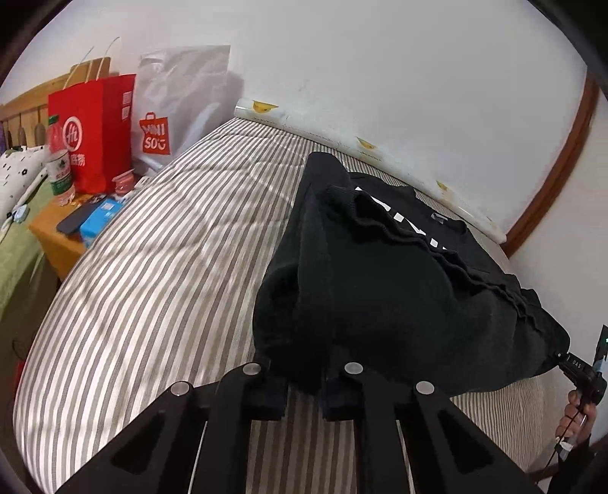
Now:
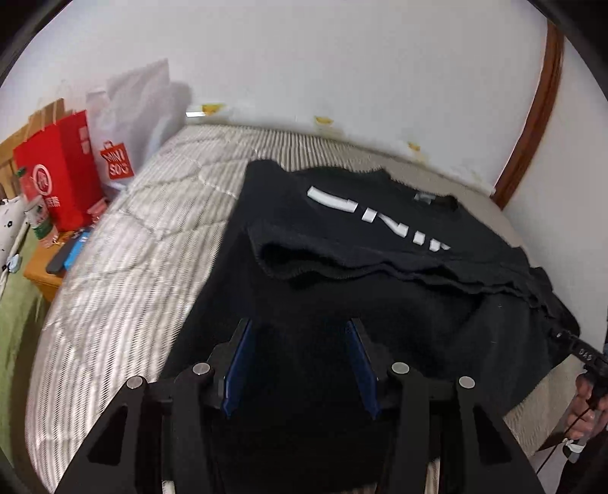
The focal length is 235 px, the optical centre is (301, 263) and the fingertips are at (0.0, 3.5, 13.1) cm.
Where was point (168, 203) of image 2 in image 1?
[219, 190]
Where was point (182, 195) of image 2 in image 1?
[233, 185]
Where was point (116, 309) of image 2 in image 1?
[158, 290]
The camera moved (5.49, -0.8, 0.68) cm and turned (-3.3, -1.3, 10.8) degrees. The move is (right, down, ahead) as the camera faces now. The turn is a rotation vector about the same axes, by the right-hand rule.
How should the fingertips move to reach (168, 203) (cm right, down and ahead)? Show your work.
Match in image 1: (219, 190)
Lens distortion: too large to triangulate
Depth ≈ 23.8 cm
Right of the camera ≈ -15.8 cm
Down from the camera ≈ -7.1 cm
Offset = (right, down, depth) − fingertips = (-15.8, -7.1, 23.8) − (0.0, 3.5, 13.1) = (-15.8, -10.6, 10.7) cm
Between the fingers? no
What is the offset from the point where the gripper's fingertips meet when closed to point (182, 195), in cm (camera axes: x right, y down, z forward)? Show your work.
Match in image 1: (233, 185)
Lens distortion: too large to triangulate
Depth ≈ 25.1 cm
Right of the camera ≈ -14.6 cm
Down from the camera ≈ -8.3 cm
Offset = (right, down, depth) − fingertips = (-14.6, -8.3, 25.1) − (0.0, 3.5, 13.1) = (-14.6, -11.8, 12.0) cm
Between the fingers? no
